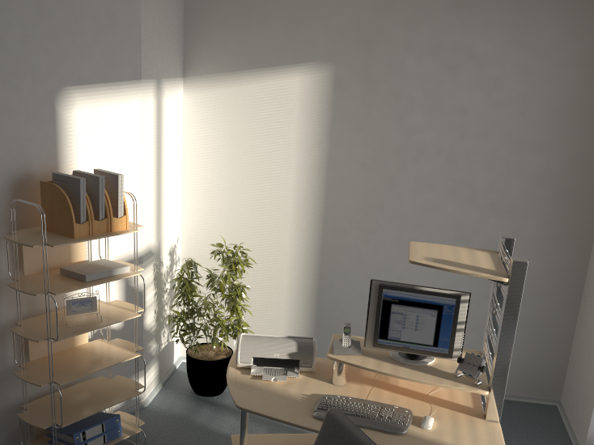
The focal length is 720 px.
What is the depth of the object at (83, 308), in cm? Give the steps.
Opposite edges: (64, 307), (99, 307)
Real size ≈ 19.0 cm
Size in the image = 99 − 64 = 35 px
Distance from the camera = focal length × real size / size in the image = 720 × 19.0 / 35 = 390.9 cm
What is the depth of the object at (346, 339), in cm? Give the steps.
Opposite edges: (347, 322), (347, 355)
Real size ≈ 17.5 cm
Size in the image = 355 − 322 = 33 px
Distance from the camera = focal length × real size / size in the image = 720 × 17.5 / 33 = 381.8 cm
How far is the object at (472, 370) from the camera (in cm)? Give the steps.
Opposite edges: (466, 352), (479, 384)
Real size ≈ 17.6 cm
Size in the image = √((479 − 466)² + (384 − 352)²) = 35 px
Distance from the camera = focal length × real size / size in the image = 720 × 17.6 / 35 = 362.1 cm
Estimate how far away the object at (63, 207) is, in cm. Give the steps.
Opposite edges: (41, 181), (85, 237)
Real size ≈ 36.9 cm
Size in the image = √((85 − 41)² + (237 − 181)²) = 71 px
Distance from the camera = focal length × real size / size in the image = 720 × 36.9 / 71 = 374.2 cm
